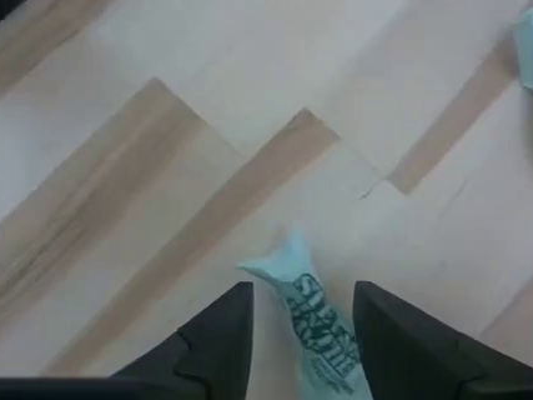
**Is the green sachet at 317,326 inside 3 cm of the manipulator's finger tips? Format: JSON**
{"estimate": true}

